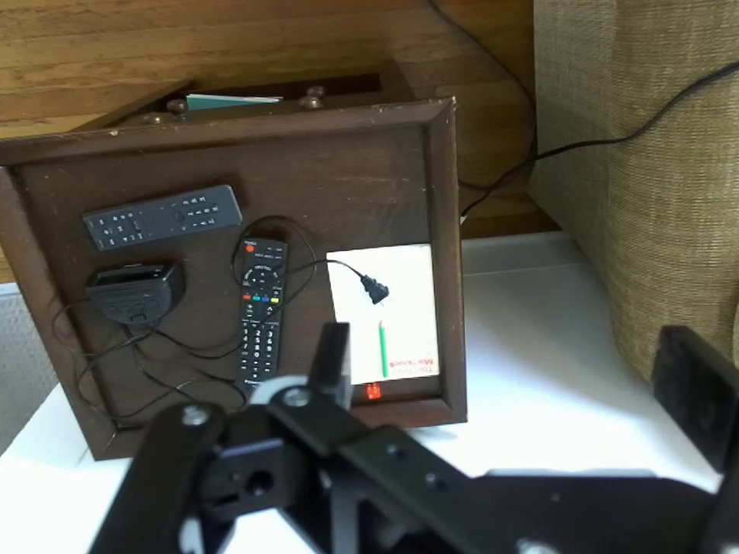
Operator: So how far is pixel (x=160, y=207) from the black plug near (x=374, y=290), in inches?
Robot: About 10.1 in
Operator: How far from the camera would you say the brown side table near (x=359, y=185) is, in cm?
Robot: About 63.6 cm
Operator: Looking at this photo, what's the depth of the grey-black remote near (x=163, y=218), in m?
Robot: About 0.631 m
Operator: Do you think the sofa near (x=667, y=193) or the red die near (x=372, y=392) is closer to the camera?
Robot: The sofa
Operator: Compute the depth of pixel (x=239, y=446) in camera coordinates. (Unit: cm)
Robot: About 11.0 cm
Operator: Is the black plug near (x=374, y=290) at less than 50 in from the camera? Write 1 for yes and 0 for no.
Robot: 1
